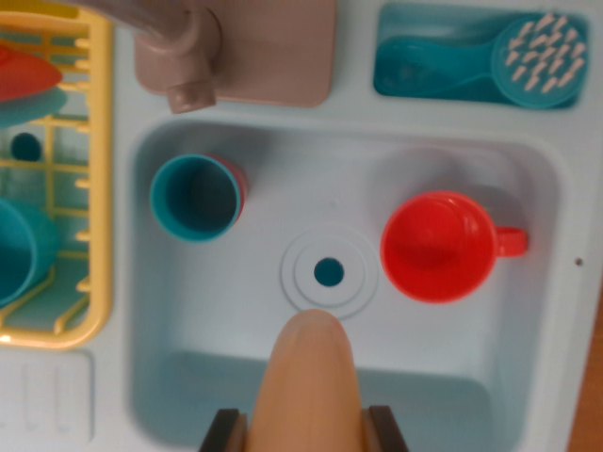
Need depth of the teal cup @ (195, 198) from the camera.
The distance from the camera to the teal cup @ (195, 198) is 32.1 cm.
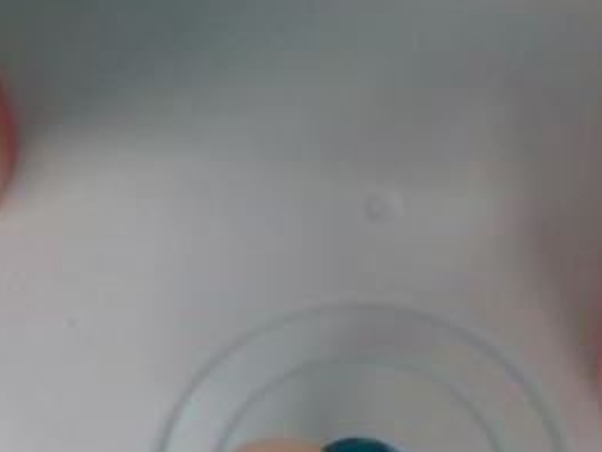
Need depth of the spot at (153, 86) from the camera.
The distance from the camera to the spot at (153, 86) is 18.7 cm.
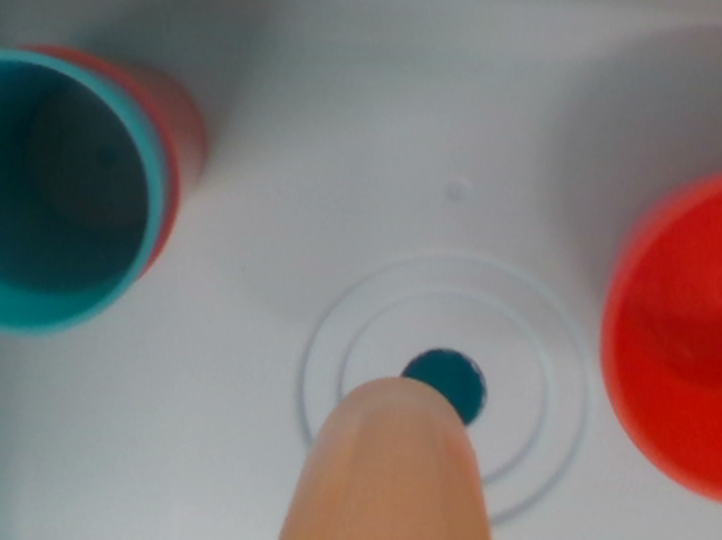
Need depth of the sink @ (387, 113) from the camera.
The distance from the camera to the sink @ (387, 113) is 24.6 cm.
